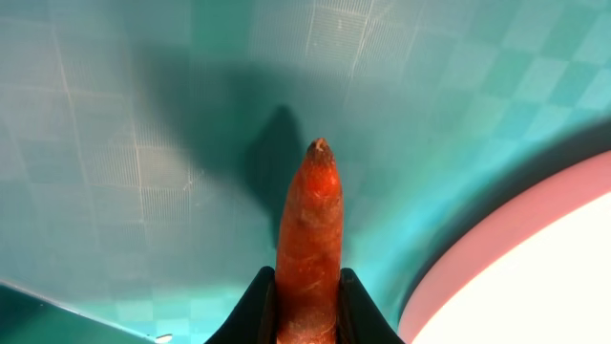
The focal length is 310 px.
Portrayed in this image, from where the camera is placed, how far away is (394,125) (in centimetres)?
8.8

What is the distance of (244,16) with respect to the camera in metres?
0.07

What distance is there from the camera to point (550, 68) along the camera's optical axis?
3.42 inches

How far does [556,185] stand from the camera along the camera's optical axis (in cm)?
10.2

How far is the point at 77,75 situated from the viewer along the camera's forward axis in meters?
0.07

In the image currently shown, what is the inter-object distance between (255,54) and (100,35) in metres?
0.03

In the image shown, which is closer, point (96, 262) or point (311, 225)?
point (311, 225)

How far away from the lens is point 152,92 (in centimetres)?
7.0

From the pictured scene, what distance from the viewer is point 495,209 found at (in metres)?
0.12

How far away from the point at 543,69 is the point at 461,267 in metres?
0.07

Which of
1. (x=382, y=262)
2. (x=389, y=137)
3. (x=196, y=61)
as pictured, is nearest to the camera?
(x=196, y=61)

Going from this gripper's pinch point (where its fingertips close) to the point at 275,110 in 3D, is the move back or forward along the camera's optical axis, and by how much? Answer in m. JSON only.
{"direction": "back", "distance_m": 0.017}

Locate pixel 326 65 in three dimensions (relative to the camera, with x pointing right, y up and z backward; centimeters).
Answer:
(0.5, 2.6, -7.4)

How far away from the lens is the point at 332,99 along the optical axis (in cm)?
8.0

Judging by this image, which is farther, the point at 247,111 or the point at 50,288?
the point at 50,288

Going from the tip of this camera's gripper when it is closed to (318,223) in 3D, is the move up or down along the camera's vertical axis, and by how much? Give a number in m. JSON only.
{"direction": "up", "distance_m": 0.022}

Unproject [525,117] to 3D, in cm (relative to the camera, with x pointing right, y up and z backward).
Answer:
(6.8, 1.7, -9.5)

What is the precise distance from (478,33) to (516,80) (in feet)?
0.07

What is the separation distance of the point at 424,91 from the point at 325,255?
5.1 cm

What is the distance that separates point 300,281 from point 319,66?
2.08 inches

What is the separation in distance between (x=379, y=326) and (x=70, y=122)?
8.1 cm

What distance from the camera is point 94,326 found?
0.11m

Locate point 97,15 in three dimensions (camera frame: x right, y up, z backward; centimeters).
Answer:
(-4.1, 3.1, -6.0)

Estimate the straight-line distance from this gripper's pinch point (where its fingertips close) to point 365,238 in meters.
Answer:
0.03

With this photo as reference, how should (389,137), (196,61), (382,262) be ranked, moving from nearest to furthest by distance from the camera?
(196,61) < (389,137) < (382,262)

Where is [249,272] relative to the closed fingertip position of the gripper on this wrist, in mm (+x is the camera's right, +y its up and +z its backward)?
(-19, -2, -16)
